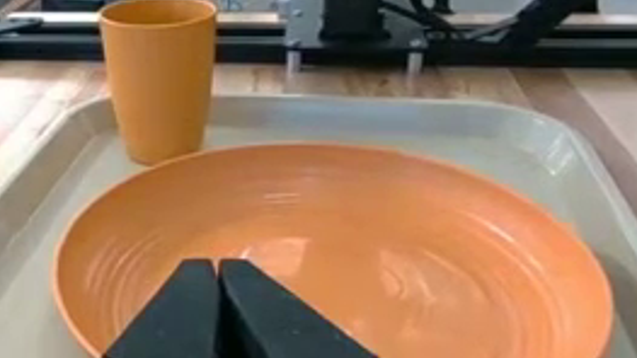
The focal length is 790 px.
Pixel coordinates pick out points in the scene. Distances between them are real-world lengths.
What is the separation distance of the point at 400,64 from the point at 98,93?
0.275 meters

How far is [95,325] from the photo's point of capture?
0.341 m

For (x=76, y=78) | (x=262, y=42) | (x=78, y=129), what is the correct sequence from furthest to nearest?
(x=262, y=42) > (x=76, y=78) > (x=78, y=129)

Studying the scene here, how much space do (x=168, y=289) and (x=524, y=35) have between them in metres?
0.692

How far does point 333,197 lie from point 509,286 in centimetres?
11.5

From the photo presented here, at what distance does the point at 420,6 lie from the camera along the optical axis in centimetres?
77.6

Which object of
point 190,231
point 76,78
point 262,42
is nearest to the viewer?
point 190,231

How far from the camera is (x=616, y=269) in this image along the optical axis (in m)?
0.434

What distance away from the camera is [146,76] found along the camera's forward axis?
0.491m

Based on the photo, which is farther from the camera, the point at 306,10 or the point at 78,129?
the point at 306,10

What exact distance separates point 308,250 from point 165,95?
5.72 inches

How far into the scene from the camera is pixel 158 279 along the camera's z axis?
0.402 metres

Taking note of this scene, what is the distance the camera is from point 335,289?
40.6 centimetres

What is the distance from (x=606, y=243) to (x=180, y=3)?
29.6 centimetres

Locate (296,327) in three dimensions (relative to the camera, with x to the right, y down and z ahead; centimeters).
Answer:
(-0.3, 1.6, 8.4)

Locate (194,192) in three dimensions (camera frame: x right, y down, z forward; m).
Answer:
(-0.072, 0.008, 0.453)

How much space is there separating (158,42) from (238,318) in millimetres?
414

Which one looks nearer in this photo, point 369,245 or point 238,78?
point 369,245

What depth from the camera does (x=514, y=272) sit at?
0.410m

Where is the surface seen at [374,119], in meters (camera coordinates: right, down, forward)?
(0.038, -0.044, 0.596)

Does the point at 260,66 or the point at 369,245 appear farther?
the point at 260,66

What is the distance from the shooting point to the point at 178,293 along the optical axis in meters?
0.091

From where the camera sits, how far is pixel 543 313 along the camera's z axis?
0.377 metres
